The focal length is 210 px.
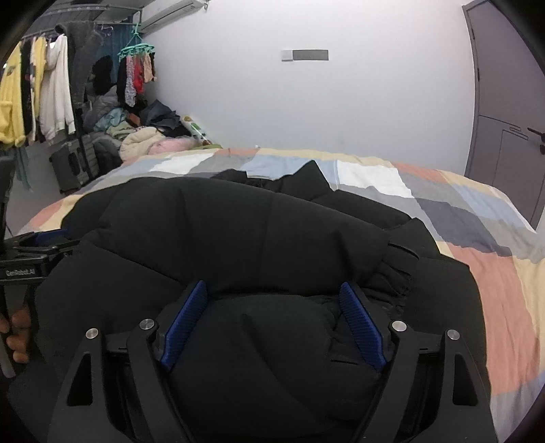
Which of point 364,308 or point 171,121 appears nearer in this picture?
point 364,308

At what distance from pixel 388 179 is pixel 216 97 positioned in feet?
5.137

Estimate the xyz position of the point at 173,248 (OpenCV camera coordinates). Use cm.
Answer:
(-5.2, 1.1, 10.1)

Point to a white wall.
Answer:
[306, 102]

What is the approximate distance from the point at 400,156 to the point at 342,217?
5.181ft

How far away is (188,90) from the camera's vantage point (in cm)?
143.8

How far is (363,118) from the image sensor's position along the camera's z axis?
1234mm

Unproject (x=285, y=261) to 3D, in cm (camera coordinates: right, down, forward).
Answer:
(0.7, 1.8, 10.5)

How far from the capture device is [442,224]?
27.7 centimetres

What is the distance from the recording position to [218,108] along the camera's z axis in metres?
1.492

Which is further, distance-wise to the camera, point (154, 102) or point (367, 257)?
point (154, 102)

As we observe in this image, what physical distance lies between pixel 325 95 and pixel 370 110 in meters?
0.339

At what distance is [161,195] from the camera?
11.0cm

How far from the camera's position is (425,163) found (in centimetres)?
122.2

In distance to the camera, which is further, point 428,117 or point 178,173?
point 428,117

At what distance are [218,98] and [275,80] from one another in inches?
19.63

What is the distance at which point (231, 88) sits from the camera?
1.370 meters

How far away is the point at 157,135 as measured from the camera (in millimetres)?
1392
